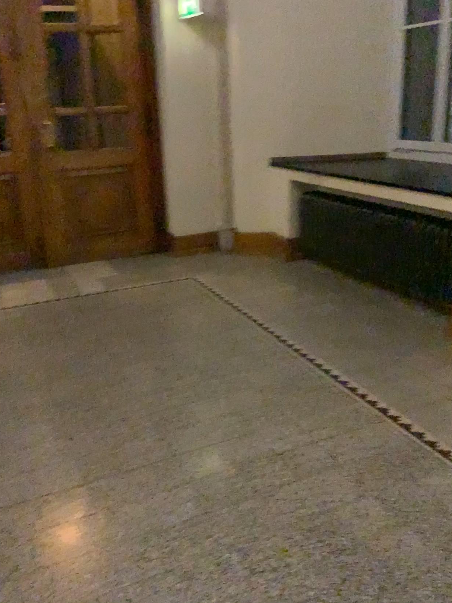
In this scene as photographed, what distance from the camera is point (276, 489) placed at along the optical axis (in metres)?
2.35

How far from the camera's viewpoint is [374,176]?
181 inches

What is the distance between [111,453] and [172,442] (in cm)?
27

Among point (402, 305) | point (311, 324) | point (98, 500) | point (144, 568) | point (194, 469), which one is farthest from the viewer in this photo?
point (402, 305)

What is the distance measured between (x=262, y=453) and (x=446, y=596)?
3.10ft

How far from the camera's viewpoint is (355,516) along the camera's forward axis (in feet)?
7.15

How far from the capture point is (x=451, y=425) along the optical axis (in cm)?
271

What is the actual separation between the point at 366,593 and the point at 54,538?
3.60 ft

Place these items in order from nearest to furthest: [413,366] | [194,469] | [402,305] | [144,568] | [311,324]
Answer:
1. [144,568]
2. [194,469]
3. [413,366]
4. [311,324]
5. [402,305]

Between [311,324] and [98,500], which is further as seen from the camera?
[311,324]

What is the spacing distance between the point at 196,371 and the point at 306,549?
1.47 m

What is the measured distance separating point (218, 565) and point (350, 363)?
167 centimetres

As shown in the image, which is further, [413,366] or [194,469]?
[413,366]

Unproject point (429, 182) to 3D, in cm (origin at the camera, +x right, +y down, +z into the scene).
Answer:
(149, -87, 422)

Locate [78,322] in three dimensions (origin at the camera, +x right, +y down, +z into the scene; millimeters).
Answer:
(-1037, 143, 4144)

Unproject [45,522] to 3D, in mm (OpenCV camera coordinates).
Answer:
(-671, 822, 2223)

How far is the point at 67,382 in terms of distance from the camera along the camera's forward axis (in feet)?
10.8

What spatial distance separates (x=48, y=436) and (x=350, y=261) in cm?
298

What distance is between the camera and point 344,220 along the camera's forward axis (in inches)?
189

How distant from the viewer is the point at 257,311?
166 inches

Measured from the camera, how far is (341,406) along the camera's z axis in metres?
2.92

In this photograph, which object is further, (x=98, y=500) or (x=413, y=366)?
(x=413, y=366)

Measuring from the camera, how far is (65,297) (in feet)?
15.3
